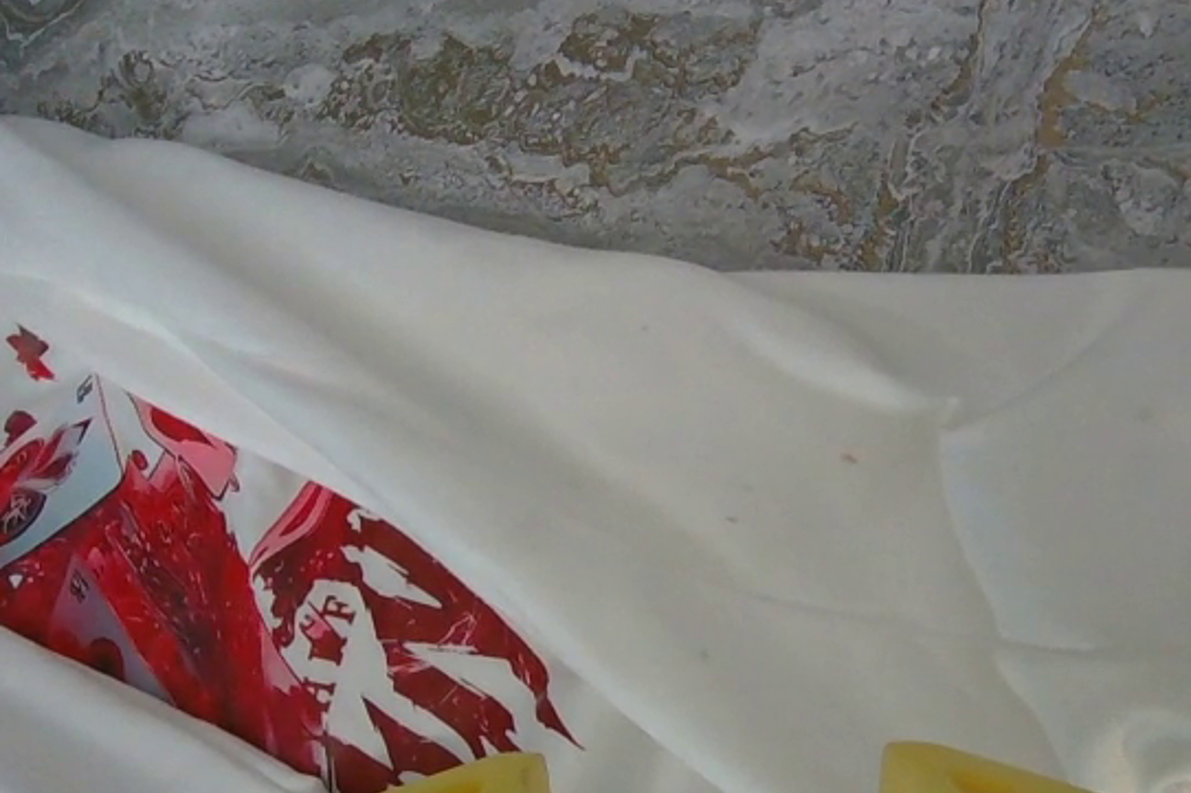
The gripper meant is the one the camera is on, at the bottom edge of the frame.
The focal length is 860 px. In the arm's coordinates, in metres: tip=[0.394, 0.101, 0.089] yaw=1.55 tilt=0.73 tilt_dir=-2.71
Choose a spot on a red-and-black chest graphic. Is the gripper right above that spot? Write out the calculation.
Red-and-black chest graphic: at (220, 574)
Where the gripper would land: (851, 726)
Offset right in the picture ~ -0.160 m
Offset up in the picture ~ 0.035 m
Picture right, in the arm's axes = (cos(yaw), sin(yaw)) = (cos(1.55), sin(1.55)) = (0.021, 1.000)
Picture up, in the arm's axes = (-sin(yaw), cos(yaw)) = (-1.000, 0.021)
Move = offset right * picture right + offset up * picture up = -0.160 * (0.021, 1.000) + 0.035 * (-1.000, 0.021) = (-0.038, -0.159) m
Target = tip + move = (0.394, 0.101) + (-0.038, -0.159) = (0.356, -0.058) m
Length of the move = sqrt((-0.038)**2 + (-0.159)**2) = 0.163 m
Lined up (within 0.02 m)? 0.163 >= 0.02, so no
